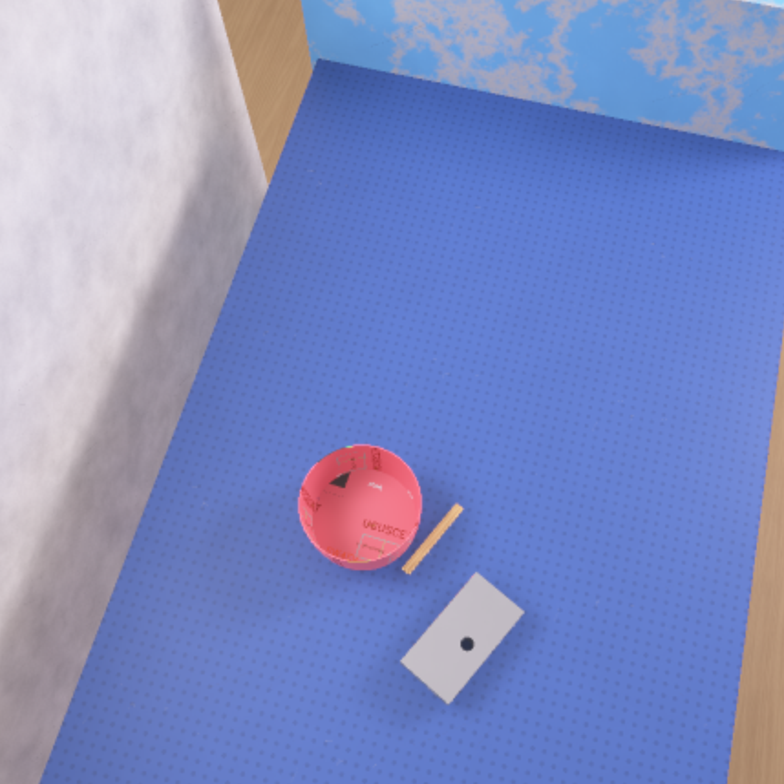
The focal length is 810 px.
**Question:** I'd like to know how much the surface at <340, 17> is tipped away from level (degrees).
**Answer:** 90 degrees.

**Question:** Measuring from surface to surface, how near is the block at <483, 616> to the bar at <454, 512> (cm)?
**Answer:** 5.4 cm.

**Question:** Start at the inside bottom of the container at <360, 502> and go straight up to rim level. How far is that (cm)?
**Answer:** 6.0 cm.

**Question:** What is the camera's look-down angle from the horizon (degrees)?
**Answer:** 65 degrees.

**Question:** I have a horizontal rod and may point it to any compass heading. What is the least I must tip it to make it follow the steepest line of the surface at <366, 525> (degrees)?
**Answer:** 0 degrees.

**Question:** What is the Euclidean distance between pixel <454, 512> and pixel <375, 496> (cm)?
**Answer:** 8.8 cm.

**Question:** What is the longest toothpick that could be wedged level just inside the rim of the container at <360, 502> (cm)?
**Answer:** 12.3 cm.

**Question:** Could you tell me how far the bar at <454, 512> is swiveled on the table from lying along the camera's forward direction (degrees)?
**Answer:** 44 degrees.

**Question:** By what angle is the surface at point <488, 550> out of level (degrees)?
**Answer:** 0 degrees.

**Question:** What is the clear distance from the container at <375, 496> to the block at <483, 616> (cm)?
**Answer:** 7.1 cm.

